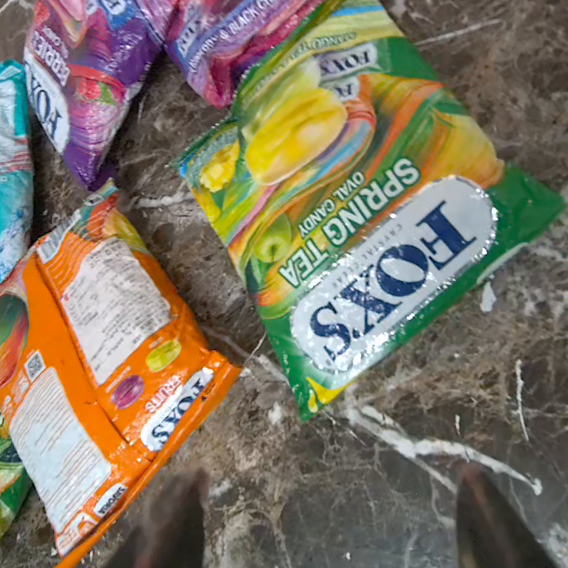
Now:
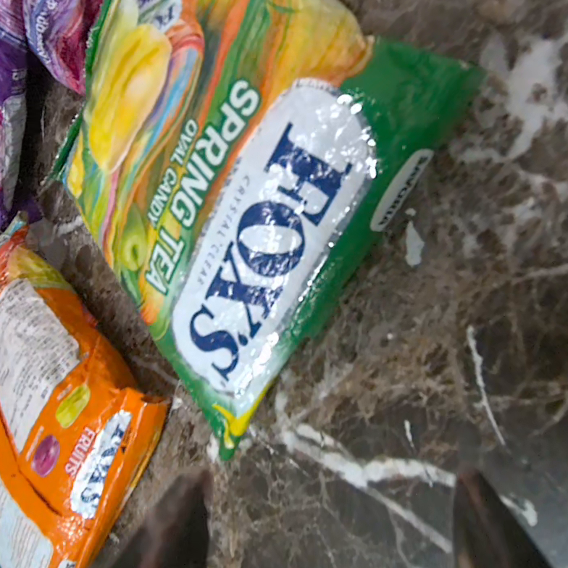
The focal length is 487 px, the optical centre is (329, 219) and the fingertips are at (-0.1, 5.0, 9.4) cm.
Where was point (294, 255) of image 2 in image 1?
[416, 286]
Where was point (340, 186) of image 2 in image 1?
[463, 250]
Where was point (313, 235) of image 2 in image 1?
[434, 275]
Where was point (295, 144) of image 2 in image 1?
[444, 215]
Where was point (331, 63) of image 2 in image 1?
[477, 171]
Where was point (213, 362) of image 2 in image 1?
[325, 345]
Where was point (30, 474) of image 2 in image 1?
[106, 404]
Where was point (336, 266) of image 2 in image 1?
[443, 300]
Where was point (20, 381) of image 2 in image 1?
[112, 325]
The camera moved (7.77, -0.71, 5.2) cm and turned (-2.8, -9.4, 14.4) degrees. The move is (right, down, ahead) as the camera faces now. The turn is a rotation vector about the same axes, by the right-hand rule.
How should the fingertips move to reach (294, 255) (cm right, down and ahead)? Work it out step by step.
Match in image 1: (416, 286)
Lens distortion: small
Without the rotation = (416, 286) rotated by (2.8, 9.4, -14.4) degrees = (512, 230)
Disparity in x = 512 - 294 = 218 px
Pixels from centre = 512 - 329 = 183 px
Depth = (focal length × move right - pixels from centre × move ahead) / disparity = (487 × 7.77 - 183 × 5.2) / 218 = (3783.99 - 951.6) / 218 = 2832.39 / 218 = 13.0 cm
Right of the camera = (x - centre x) × depth / focal length = (294 - 329) × 13.0 / 487 = -0.9 cm
Down from the camera = (y - centre y) × depth / focal length = (255 - 219) × 13.0 / 487 = 1.0 cm
From the fingertips = (right, down, depth) - fingertips = (-0.9, 1.0, 13.0) - (-0.1, 5.0, 9.4) = (-0.8, -4.0, 3.6) cm
Between the fingers? no
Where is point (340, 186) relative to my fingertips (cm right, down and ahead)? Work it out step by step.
Match in image 1: (463, 250)
Lens distortion: small
Without the rotation = (463, 250) rotated by (2.8, 9.4, -14.4) degrees = (554, 181)
Disparity in x = 554 - 340 = 214 px
Pixels from centre = 554 - 329 = 225 px
Depth = (focal length × move right - pixels from centre × move ahead) / disparity = (487 × 7.77 - 225 × 5.2) / 214 = (3783.99 - 1170) / 214 = 2613.99 / 214 = 12.2 cm
Right of the camera = (x - centre x) × depth / focal length = (340 - 329) × 12.2 / 487 = 0.3 cm
Down from the camera = (y - centre y) × depth / focal length = (186 - 219) × 12.2 / 487 = -0.8 cm
From the fingertips = (right, down, depth) - fingertips = (0.3, -0.8, 12.2) - (-0.1, 5.0, 9.4) = (0.4, -5.8, 2.8) cm
Between the fingers? no
